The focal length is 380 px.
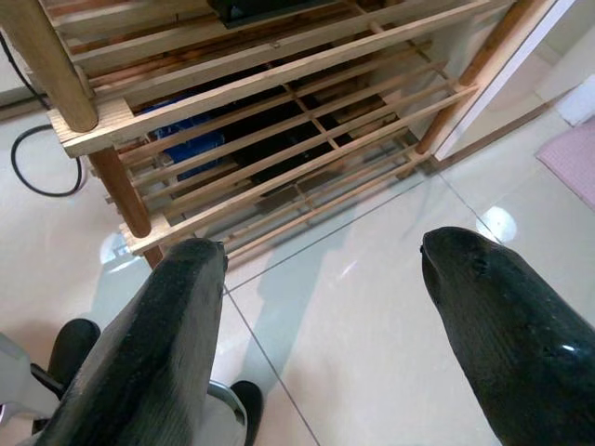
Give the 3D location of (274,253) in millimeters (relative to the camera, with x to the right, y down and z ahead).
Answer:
(-45, 71, 751)

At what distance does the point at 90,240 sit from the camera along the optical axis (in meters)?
0.710

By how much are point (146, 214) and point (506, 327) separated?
408mm

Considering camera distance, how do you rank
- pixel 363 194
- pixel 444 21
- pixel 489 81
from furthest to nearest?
pixel 363 194, pixel 489 81, pixel 444 21

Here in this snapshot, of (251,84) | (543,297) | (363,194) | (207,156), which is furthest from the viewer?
(363,194)

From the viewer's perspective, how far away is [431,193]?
2.843 feet

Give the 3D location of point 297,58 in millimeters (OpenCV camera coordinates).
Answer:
(0, -157, 365)

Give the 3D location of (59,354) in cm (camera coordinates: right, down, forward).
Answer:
(-39.3, 22.6, 61.2)

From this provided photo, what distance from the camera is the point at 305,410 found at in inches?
24.88

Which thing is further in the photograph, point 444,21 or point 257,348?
point 257,348

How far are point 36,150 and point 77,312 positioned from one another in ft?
1.205

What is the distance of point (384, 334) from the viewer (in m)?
0.704

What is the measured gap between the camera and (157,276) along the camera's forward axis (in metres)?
0.072

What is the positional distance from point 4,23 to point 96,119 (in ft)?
0.252

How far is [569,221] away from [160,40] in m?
0.978

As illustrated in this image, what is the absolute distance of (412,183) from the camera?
2.856 feet

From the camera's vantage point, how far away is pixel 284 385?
64.6cm

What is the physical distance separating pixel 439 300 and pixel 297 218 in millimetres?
670

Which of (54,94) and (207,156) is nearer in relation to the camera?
(54,94)

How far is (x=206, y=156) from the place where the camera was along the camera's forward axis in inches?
19.73

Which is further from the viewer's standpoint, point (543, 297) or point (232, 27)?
point (232, 27)

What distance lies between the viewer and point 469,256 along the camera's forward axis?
0.077 meters

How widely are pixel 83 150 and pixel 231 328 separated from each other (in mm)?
477
